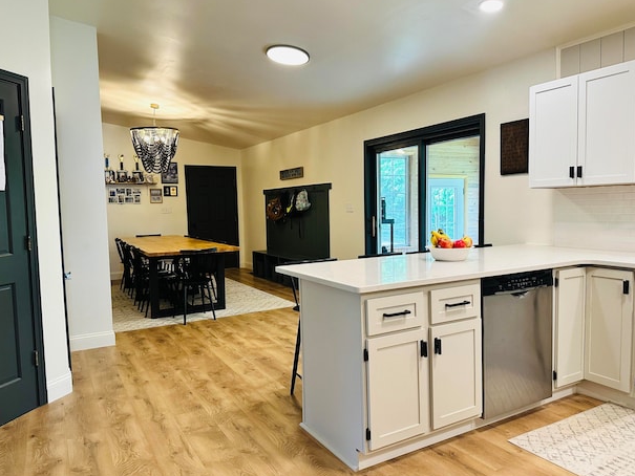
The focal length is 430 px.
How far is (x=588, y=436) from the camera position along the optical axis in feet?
7.62

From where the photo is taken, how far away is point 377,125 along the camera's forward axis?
5.36 m

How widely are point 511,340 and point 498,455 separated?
0.63 meters

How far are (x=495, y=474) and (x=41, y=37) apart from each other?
3.65 metres

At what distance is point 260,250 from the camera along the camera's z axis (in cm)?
866

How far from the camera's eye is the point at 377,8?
3036 mm

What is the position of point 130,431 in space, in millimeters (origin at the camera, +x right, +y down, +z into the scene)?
(-1078, 1118, 2491)

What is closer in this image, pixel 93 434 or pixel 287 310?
pixel 93 434

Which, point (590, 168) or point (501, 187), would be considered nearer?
point (590, 168)

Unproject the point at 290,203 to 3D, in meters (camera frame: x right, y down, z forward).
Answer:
(-0.46, -0.58, 7.34)

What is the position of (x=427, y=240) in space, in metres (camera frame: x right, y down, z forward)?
(1.25, 0.03, 4.89)

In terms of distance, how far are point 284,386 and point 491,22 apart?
301 cm

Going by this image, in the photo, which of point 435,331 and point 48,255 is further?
point 48,255

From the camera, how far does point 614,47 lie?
308 centimetres

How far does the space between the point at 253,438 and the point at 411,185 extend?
3.53 meters

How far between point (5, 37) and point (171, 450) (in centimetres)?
260

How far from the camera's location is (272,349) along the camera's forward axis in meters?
3.90

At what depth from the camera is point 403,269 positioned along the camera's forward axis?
240 centimetres

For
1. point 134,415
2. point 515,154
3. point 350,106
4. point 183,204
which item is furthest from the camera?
point 183,204

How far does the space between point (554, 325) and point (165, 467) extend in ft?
7.73

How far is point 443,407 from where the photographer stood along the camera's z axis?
7.31 ft

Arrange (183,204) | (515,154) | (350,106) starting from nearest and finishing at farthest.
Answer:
(515,154) < (350,106) < (183,204)

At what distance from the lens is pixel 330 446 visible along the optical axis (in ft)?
7.41
